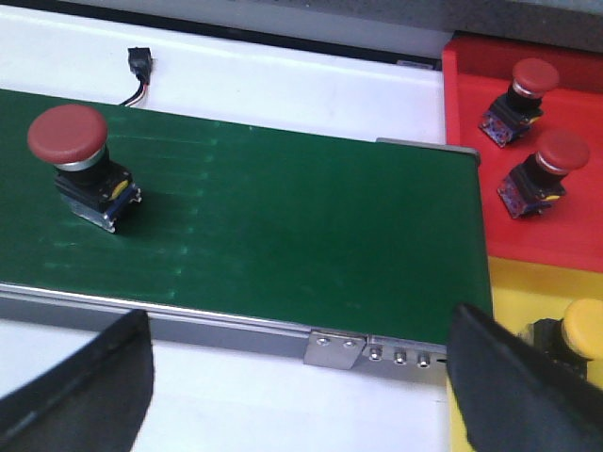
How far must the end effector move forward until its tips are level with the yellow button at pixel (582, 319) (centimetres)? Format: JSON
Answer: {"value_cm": 13.9}
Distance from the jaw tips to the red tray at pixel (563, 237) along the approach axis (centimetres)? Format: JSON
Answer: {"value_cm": 26.6}
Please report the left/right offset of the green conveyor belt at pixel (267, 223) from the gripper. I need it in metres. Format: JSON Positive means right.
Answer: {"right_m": -0.025}
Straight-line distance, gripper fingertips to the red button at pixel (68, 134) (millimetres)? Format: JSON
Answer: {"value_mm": 190}
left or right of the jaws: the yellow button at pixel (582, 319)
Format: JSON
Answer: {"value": "right"}
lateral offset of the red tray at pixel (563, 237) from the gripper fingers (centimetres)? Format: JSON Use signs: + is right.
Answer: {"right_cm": 21.8}
